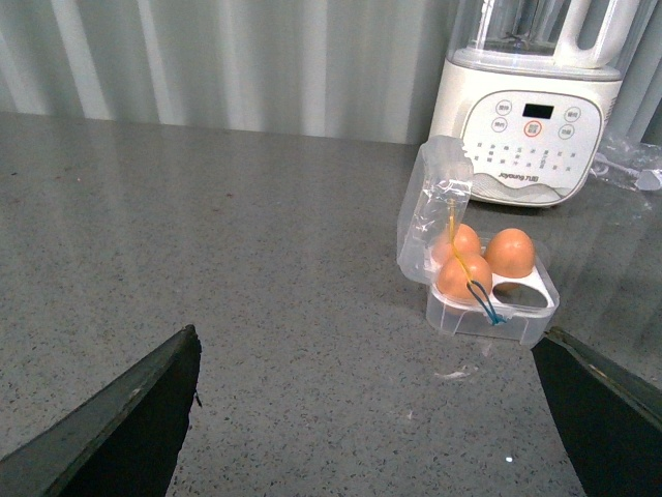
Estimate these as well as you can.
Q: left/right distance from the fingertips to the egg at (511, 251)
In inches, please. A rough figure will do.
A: 6 to the right
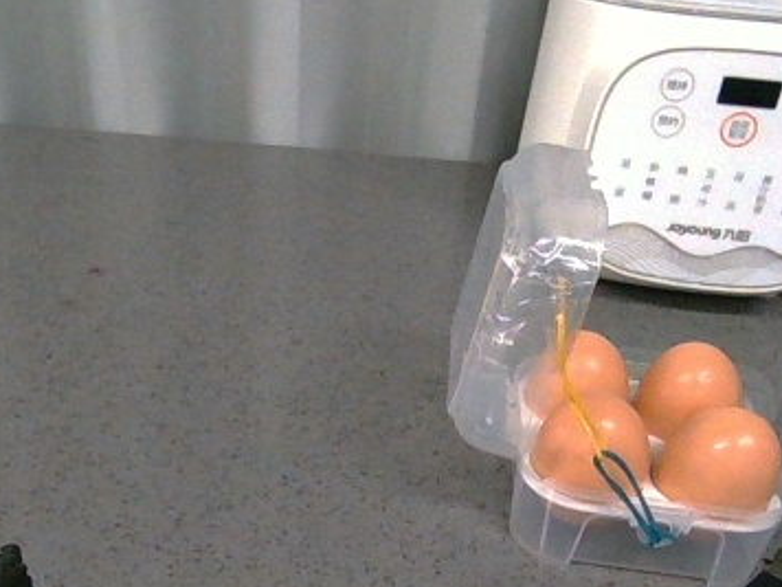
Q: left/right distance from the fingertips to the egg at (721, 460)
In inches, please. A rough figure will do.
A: 5 to the right
